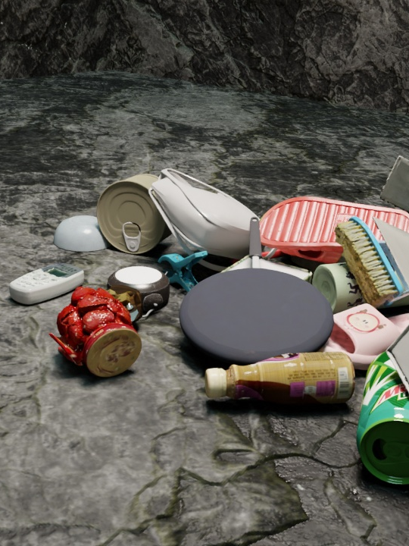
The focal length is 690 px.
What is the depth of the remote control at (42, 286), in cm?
102.6
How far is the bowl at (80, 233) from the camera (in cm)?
122.9
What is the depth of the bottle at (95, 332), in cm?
84.3
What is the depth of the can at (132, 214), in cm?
120.5
